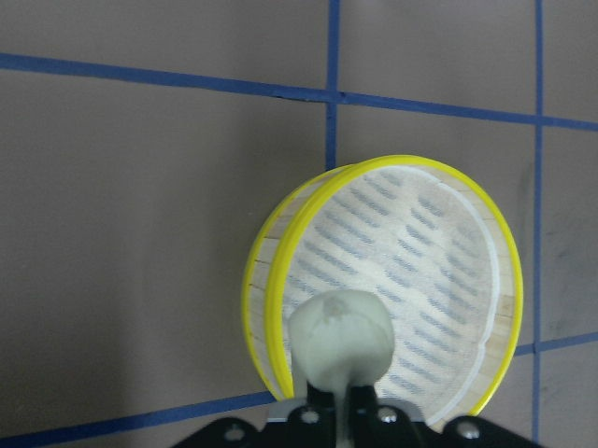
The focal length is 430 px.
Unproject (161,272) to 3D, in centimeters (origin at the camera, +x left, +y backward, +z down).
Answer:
(9.9, -30.3, 3.4)

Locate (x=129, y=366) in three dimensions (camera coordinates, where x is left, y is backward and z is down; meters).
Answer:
(0.119, -0.295, 0.098)

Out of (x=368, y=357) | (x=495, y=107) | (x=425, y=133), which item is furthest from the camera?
(x=495, y=107)

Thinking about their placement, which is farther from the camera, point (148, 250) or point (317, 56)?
point (317, 56)

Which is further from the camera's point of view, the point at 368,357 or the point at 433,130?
the point at 433,130

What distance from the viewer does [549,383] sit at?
460 millimetres

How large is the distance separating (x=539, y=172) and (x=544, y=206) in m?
0.04

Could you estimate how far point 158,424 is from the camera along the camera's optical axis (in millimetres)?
303

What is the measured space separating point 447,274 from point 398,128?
13.4 cm

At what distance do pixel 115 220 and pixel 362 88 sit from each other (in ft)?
0.73

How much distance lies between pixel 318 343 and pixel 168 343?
20.9cm

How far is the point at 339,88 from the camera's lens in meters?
0.36

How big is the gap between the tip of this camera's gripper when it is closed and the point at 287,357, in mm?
116

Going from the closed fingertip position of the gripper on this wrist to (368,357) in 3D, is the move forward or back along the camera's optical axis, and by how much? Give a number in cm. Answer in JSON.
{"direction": "back", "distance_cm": 3.1}

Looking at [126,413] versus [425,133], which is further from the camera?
[425,133]

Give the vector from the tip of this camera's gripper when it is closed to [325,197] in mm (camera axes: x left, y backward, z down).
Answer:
(-3, -126, -76)

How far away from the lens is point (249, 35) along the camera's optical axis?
1.069 ft

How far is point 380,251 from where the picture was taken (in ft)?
1.13

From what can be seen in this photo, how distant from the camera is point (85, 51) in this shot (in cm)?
28.2

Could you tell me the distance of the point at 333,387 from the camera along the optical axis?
126mm

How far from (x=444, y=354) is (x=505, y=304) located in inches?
2.60

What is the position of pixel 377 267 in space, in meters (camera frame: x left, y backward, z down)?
(-0.060, -0.344, 0.035)

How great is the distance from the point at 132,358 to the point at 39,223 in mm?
108

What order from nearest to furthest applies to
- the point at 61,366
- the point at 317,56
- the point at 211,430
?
the point at 211,430
the point at 61,366
the point at 317,56

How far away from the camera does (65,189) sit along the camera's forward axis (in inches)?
10.98

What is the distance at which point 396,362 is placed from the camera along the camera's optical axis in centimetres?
35.0

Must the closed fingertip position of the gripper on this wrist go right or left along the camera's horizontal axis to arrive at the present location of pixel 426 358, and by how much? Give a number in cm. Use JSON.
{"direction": "right", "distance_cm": 9.1}
